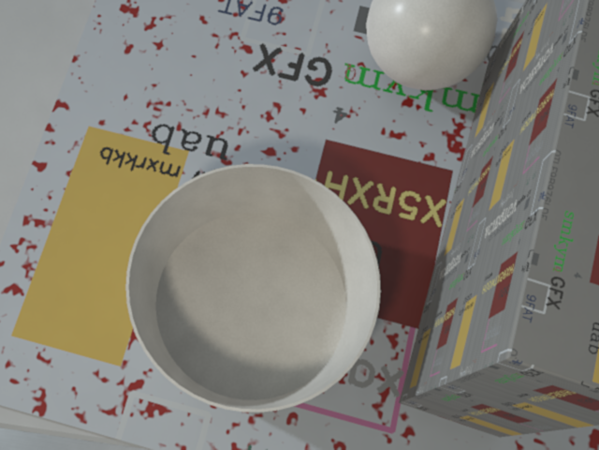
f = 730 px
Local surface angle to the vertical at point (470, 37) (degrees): 40 deg
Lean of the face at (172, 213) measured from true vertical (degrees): 9 deg
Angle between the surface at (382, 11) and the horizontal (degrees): 62 deg
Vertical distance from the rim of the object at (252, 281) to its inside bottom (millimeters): 40 mm
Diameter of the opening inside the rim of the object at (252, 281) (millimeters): 102 mm
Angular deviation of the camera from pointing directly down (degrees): 19 deg
